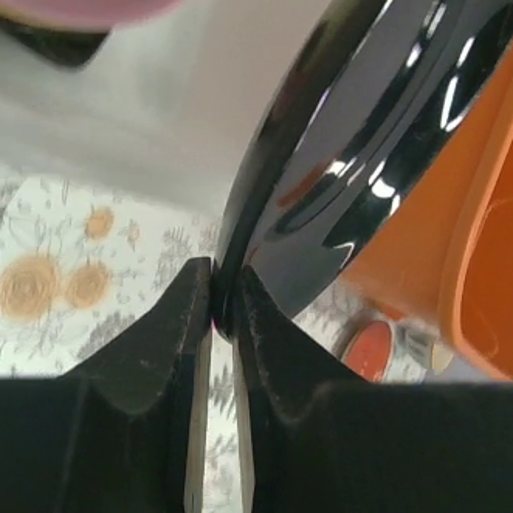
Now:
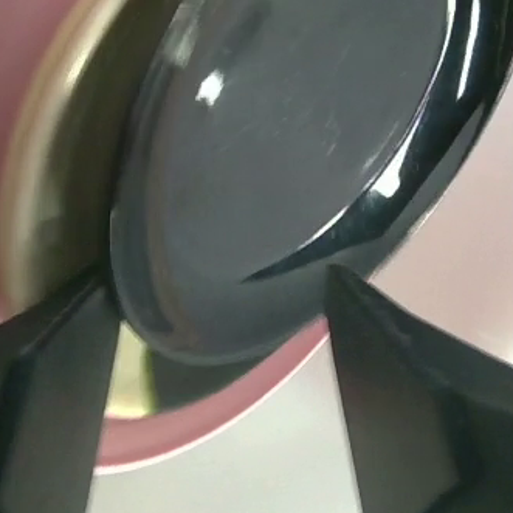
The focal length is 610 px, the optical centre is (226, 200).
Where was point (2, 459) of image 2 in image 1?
on the gripper
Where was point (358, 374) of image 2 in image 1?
on the gripper
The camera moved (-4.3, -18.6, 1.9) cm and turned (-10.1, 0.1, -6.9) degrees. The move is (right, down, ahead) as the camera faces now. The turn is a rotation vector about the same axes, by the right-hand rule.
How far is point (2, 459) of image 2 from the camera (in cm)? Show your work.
Same point in image 1: it moves with the camera, so can't triangulate
Estimated depth ≈ 7.4 cm
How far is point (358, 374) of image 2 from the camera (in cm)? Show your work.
Same point in image 1: it moves with the camera, so can't triangulate
Estimated depth ≈ 11.1 cm
